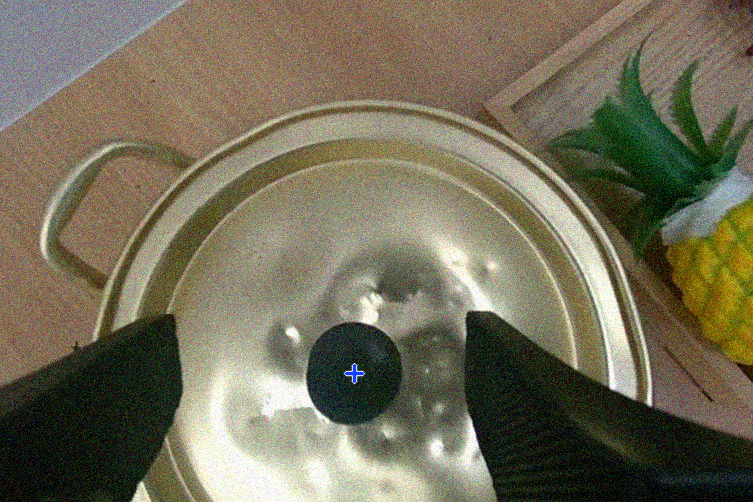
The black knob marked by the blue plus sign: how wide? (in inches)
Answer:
1.0
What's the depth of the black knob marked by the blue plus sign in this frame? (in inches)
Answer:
5.1
